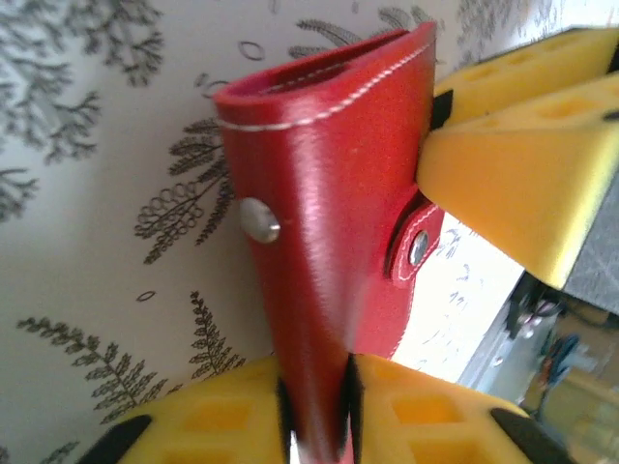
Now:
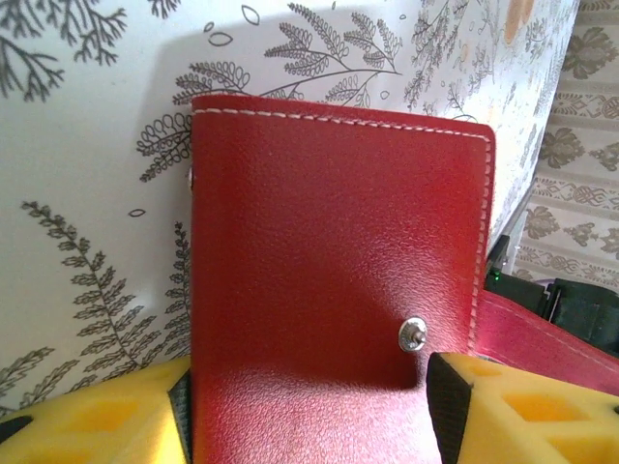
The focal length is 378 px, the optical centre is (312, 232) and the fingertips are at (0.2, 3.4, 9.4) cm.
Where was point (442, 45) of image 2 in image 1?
[495, 13]
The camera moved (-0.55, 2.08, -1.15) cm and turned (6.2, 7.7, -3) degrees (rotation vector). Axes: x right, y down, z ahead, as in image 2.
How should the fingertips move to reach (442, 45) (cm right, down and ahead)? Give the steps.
Match in image 1: (495, 13)
Lens distortion: small
With the camera's turn undone = (495, 13) rotated by (-6.2, -7.7, 3) degrees = (437, 82)
Parallax in y = 82 - 45 = 37 px
Pixels from centre = 82 - 232 = -150 px
Depth = (focal length * move down - pixels from centre * move ahead) / parallax = (378 * 2.08 - (-150) * (-1.15)) / 37 = (786.24 - 172.5) / 37 = 613.74 / 37 = 16.6 cm
Right of the camera = (x - centre x) * depth / focal length = (442 - 312) * 16.6 / 378 = 5.7 cm
Down from the camera = (y - centre y) * depth / focal length = (45 - 232) * 16.6 / 378 = -8.2 cm
From the fingertips = (right, down, depth) - fingertips = (5.7, -8.2, 16.6) - (0.2, 3.4, 9.4) = (5.5, -11.6, 7.2) cm
Would closing now pinch that exact spot? no
